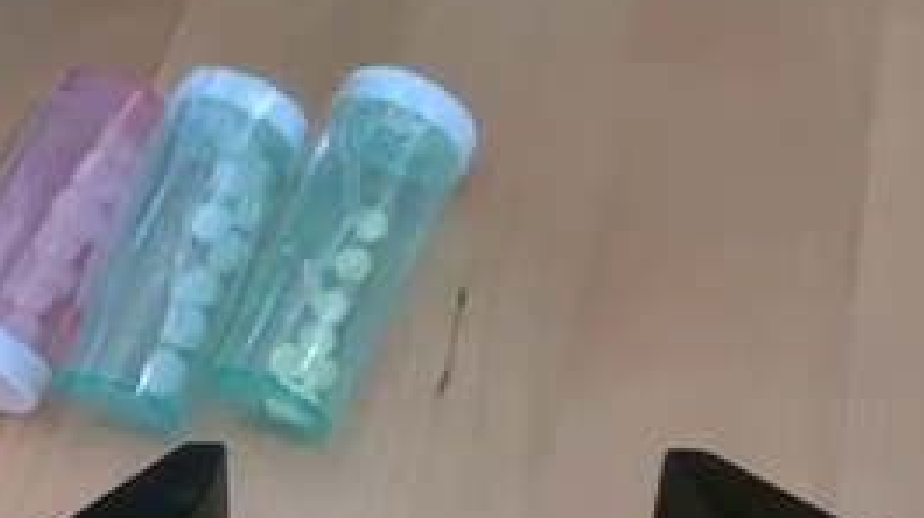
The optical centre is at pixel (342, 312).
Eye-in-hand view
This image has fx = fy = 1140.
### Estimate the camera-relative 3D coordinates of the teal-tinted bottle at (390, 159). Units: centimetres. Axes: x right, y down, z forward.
0.8, -2.7, 20.0

